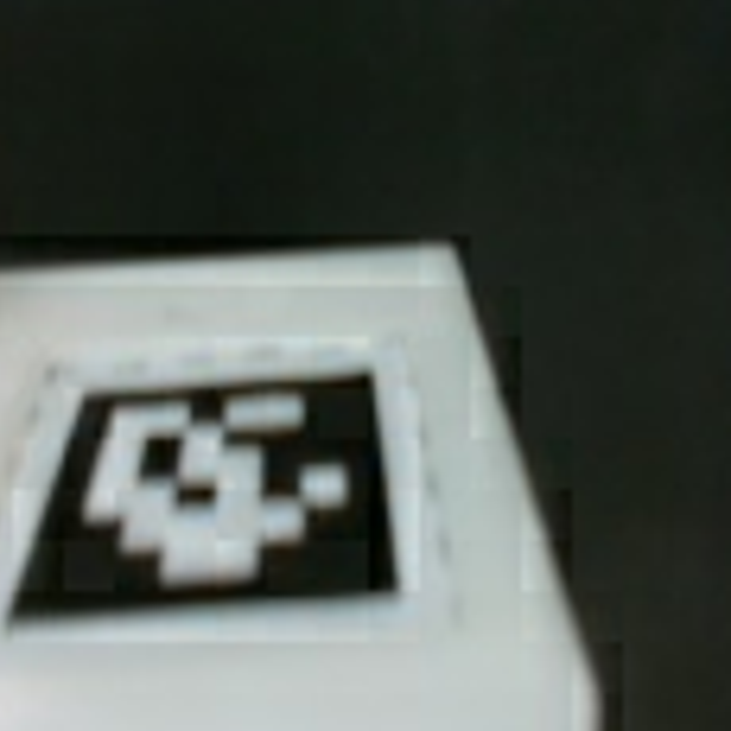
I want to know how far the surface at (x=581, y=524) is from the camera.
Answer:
5.6 in
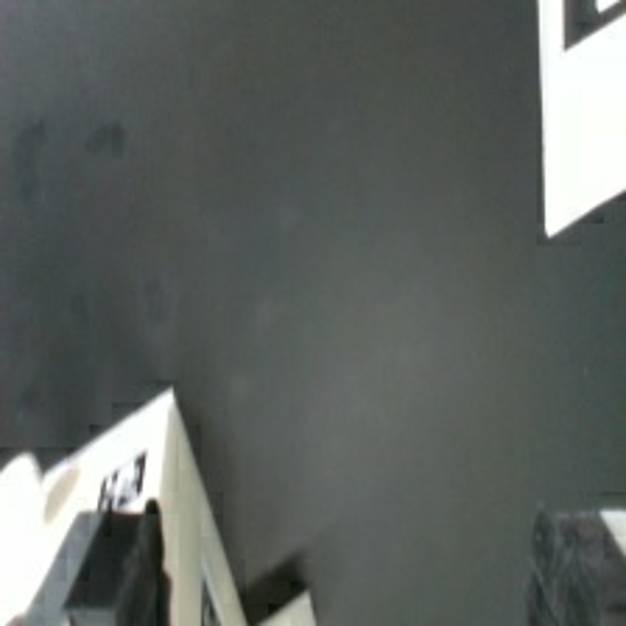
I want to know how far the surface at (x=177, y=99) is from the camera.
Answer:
7.0 in
